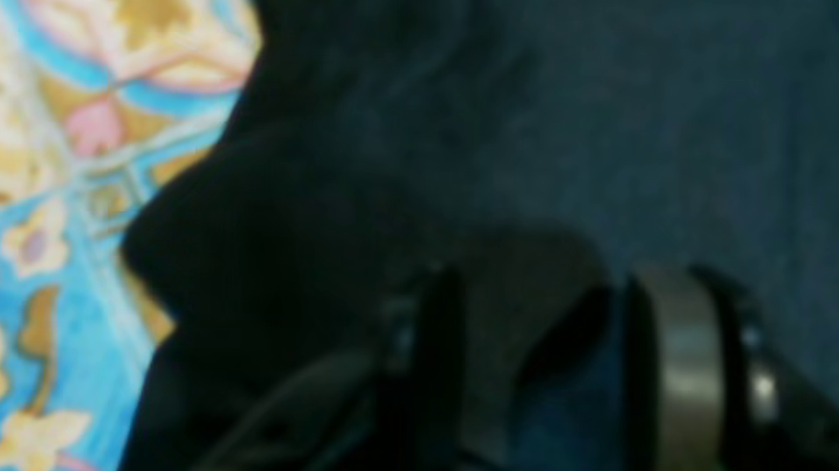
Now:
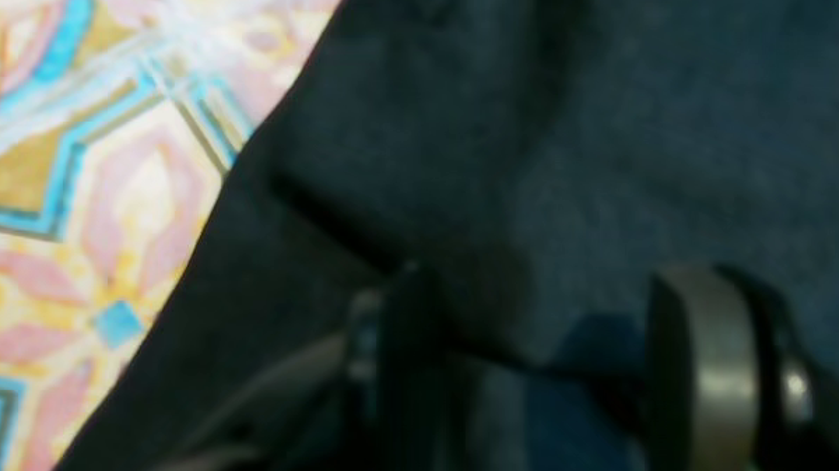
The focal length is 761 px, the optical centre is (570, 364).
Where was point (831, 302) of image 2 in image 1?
out of view
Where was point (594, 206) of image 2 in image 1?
[815, 260]
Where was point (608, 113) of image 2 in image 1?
out of view
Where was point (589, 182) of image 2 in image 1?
[813, 238]
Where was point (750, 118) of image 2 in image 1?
out of view
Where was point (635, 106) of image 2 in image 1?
out of view
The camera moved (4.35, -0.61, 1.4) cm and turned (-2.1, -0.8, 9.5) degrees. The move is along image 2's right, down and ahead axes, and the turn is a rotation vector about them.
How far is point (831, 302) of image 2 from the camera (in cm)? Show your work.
Same point in image 1: out of view, so can't triangulate
Depth by eye ≈ 14.7 cm
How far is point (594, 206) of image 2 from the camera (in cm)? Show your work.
Same point in image 1: (815, 260)
Lens distortion: small
With the camera's turn undone = (815, 260) rotated by (2.1, 0.8, -9.5) degrees = (805, 191)
Parallax in x = 805 − 594 = 211 px
Pixels from centre = 805 − 570 = 235 px
Depth = (focal length × move right − pixels from centre × move ahead) / parallax = (761 × 4.35 − 235 × 1.4) / 211 = (3310.35 − 329) / 211 = 2981.35 / 211 = 14.1 cm
